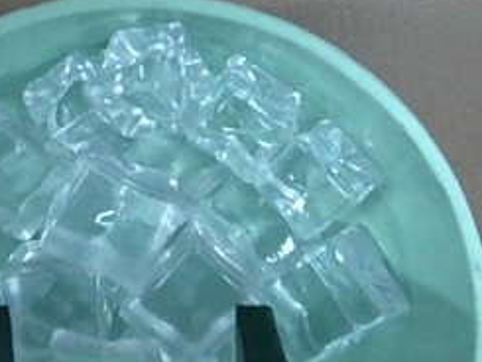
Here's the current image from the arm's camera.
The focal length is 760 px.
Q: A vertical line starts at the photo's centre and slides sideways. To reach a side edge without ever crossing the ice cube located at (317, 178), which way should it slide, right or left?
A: left
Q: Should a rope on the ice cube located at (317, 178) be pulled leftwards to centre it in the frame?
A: yes
